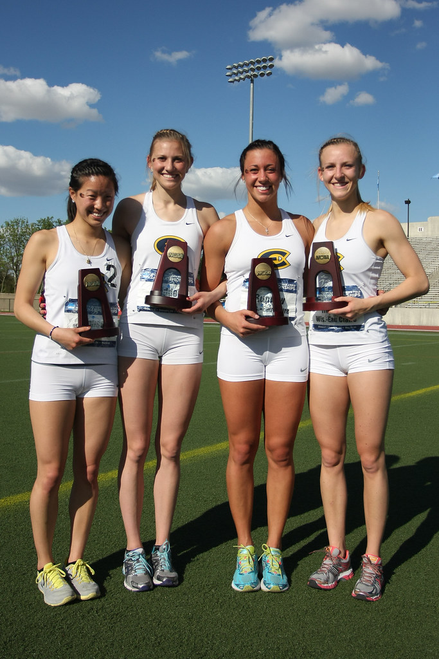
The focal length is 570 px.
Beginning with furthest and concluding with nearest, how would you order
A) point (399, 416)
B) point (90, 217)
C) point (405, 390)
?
1. point (405, 390)
2. point (399, 416)
3. point (90, 217)

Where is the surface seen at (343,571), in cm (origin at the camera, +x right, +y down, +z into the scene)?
(63, 123, 292)

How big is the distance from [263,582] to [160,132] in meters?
2.32

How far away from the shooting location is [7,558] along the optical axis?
118 inches

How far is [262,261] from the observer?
276 cm

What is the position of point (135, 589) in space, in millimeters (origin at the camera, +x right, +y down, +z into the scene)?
(-398, 1230, 2717)

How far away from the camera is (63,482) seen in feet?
13.8

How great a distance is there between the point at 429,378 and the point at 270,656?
8371 millimetres

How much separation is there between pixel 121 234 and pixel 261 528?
6.43ft

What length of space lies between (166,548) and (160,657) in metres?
0.73

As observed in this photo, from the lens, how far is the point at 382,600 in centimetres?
270

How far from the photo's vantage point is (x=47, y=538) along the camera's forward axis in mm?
2705

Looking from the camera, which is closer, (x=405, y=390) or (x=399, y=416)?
(x=399, y=416)

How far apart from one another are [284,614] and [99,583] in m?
0.91

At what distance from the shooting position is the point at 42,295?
2754 millimetres

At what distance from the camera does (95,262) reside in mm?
2732

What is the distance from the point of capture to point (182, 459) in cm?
485

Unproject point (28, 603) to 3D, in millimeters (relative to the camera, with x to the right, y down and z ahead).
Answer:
(-849, 1219, 2555)

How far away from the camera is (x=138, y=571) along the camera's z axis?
2771mm

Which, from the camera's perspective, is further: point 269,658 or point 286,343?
point 286,343

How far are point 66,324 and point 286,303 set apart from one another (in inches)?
42.3

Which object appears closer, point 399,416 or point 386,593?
point 386,593

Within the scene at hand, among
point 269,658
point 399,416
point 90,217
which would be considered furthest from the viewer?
point 399,416
